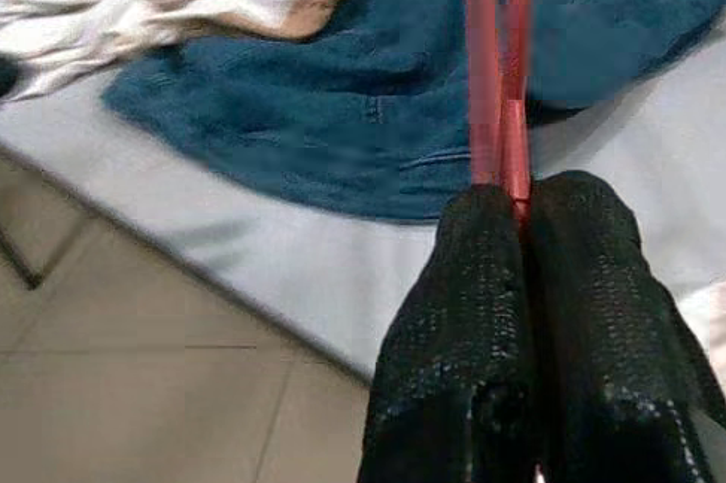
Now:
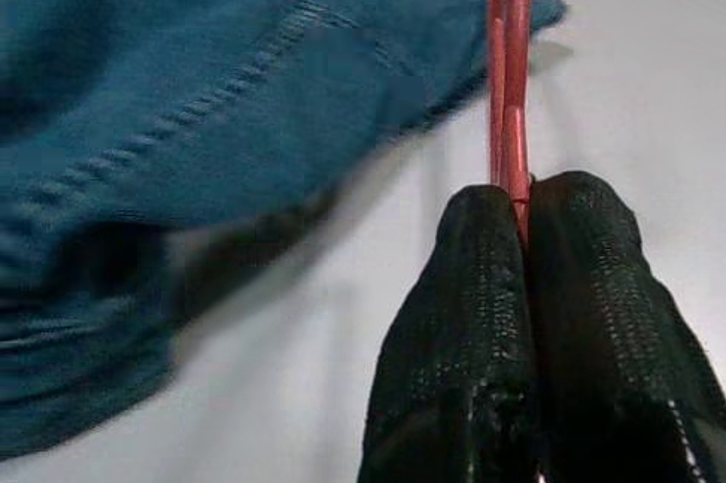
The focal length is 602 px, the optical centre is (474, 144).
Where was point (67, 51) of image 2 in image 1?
[453, 36]
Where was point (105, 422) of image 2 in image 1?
hidden
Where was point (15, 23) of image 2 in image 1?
[426, 23]
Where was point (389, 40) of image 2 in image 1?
[626, 18]
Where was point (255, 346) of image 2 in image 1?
hidden
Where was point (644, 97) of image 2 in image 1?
out of view
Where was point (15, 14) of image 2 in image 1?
[424, 19]
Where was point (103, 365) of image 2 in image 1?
hidden
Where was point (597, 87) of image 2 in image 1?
out of view
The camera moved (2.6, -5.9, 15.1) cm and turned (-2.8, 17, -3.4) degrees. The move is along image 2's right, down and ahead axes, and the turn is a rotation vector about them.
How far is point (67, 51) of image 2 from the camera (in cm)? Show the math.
Match in image 1: (453, 36)
Lens distortion: small
With the camera's turn undone = (453, 36) rotated by (2.8, -17, 3.4) degrees = (274, -8)
Shift in x = 274 - 67 = 207 px
Pixels from centre = 274 - 474 = -200 px
Depth = (focal length × move right - pixels from centre × move ahead) / shift = (602 × 2.6 - (-200) × 15.1) / 207 = (1565.2 - (-3020)) / 207 = 4585.2 / 207 = 22.2 cm
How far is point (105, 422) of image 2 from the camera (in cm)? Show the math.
Match in image 1: hidden, so can't triangulate
Depth ≈ 16.4 cm
